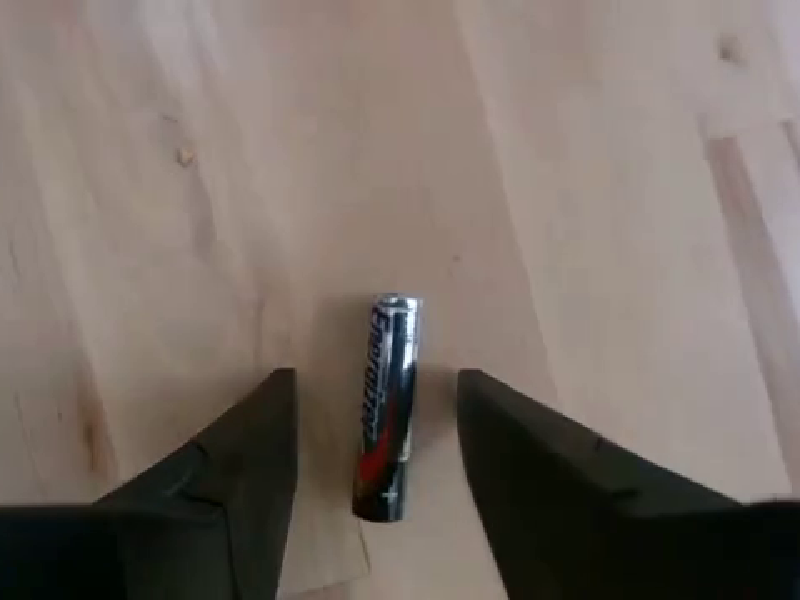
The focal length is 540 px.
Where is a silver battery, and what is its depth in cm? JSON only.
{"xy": [384, 409], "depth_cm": 9.4}
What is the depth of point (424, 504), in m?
0.103
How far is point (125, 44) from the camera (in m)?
0.097
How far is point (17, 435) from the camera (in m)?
0.099
